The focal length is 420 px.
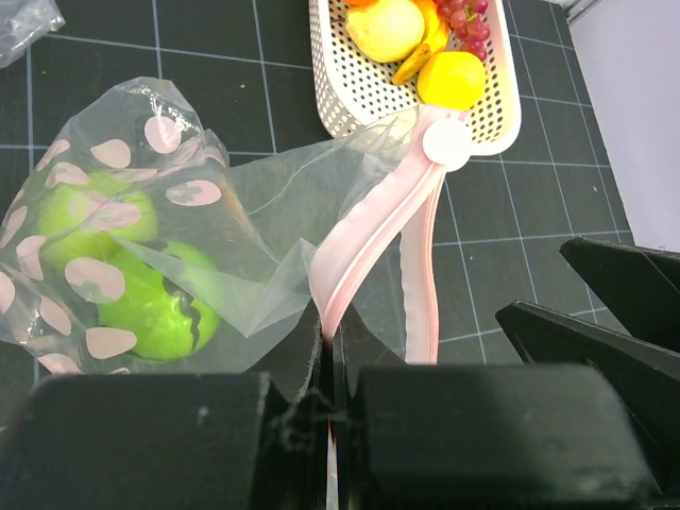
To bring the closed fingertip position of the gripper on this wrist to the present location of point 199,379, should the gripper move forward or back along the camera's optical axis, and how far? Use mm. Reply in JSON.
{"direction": "back", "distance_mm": 115}

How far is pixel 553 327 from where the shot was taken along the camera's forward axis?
160 millimetres

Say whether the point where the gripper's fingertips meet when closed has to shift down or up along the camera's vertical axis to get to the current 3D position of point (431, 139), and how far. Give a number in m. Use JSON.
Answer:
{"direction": "up", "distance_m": 0.056}

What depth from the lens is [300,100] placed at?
455mm

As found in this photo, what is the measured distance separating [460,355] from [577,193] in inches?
13.17

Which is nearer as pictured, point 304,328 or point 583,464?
point 583,464

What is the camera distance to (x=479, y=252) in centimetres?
50.8

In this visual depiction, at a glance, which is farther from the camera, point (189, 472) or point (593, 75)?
point (593, 75)

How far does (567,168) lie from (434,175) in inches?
23.04

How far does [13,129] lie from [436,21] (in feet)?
1.44

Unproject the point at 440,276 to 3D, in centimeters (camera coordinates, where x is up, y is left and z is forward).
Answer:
(-2.2, -11.3, 47.6)

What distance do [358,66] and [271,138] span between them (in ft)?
0.50

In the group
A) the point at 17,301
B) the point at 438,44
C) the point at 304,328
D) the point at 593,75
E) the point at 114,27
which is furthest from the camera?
the point at 593,75

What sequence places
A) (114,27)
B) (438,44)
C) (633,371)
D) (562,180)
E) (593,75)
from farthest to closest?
(593,75) → (562,180) → (438,44) → (114,27) → (633,371)

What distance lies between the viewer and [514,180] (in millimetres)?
565

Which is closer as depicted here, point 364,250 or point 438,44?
point 364,250

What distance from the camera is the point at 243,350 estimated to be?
0.36 m

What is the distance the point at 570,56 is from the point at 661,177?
248 millimetres

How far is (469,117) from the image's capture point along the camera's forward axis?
0.51 meters

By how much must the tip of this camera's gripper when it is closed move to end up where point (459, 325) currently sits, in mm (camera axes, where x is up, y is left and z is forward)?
(-59, -137, 321)

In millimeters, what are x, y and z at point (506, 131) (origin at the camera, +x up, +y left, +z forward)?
(139, -182, 457)

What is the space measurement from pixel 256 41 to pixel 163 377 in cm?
48.9

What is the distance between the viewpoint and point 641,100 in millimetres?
669

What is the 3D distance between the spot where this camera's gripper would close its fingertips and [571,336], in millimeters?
90

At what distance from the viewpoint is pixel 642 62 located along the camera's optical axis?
2.181 ft

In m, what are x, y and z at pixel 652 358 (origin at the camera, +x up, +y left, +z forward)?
(-0.034, -0.105, 0.139)

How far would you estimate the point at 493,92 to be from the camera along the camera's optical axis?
492mm
